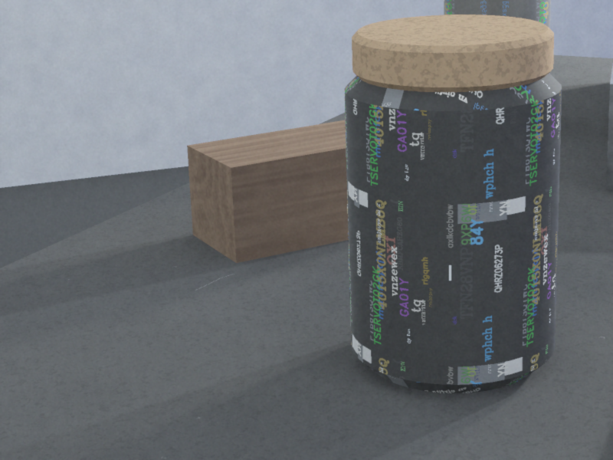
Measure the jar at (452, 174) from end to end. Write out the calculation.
Physical size ~ 13.4 cm
Endpoints: (452, 14), (452, 392)
Size in pixels = 392 - 14 = 378 px
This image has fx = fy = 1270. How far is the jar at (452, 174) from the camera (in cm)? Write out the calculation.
Distance from the camera = focal length * physical size / size in pixels = 1270 * 13.4 / 378 = 45.0 cm
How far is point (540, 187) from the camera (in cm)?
42.4
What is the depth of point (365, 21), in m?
4.345
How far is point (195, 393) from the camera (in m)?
0.449
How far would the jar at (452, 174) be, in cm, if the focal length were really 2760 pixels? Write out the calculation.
Distance from the camera = focal length * physical size / size in pixels = 2760 * 13.4 / 378 = 97.8 cm
